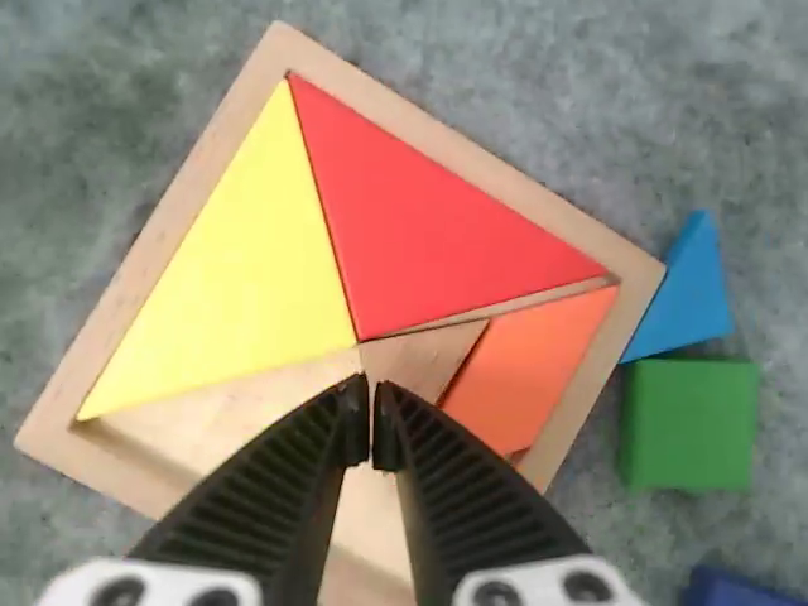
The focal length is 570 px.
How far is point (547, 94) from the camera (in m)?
0.162
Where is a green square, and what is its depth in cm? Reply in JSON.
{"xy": [688, 423], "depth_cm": 16.0}
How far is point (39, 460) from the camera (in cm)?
14.2
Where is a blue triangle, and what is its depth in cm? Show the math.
Pixel: (688, 297)
Edge pixels: (662, 285), (727, 315)
Size in the image = √((727 − 662)² + (315 − 285)²) = 72 px
Actual size ≈ 2.1 cm
Distance from the camera = focal length × actual size ÷ size in the image = 570 × 2.1 ÷ 72 = 16.6 cm
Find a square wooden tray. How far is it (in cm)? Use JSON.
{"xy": [191, 181], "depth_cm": 14.4}
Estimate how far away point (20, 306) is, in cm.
15.1
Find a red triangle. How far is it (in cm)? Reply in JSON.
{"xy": [417, 227], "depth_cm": 15.0}
